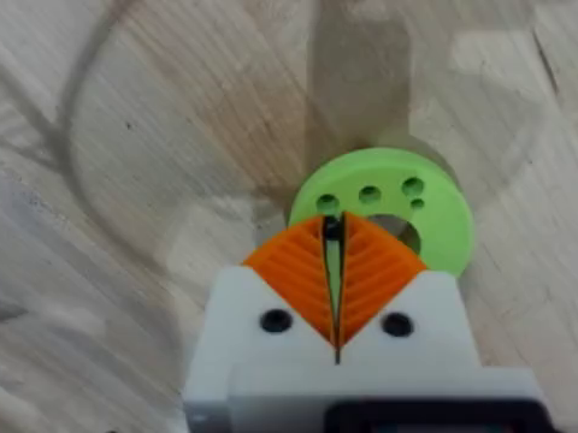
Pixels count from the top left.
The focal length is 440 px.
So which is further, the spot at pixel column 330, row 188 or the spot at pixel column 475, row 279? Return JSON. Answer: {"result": "spot at pixel column 475, row 279"}
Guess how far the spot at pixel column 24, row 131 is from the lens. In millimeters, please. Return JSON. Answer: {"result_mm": 211}
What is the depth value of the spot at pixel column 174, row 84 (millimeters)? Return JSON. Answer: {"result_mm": 195}
